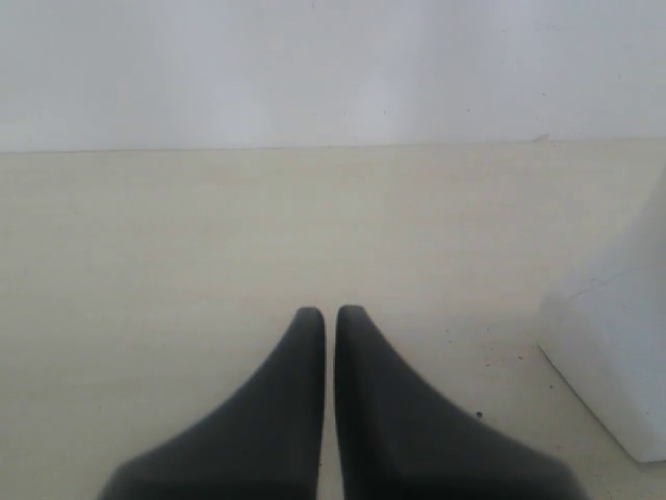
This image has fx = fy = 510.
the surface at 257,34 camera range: 586 mm
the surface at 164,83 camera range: 609 mm
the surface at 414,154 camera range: 636 mm
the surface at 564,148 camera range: 650 mm
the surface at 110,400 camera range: 318 mm
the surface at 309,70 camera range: 614 mm
